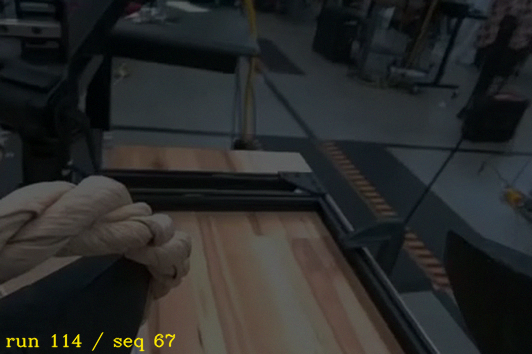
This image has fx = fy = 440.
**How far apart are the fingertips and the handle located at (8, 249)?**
6.4 cm.

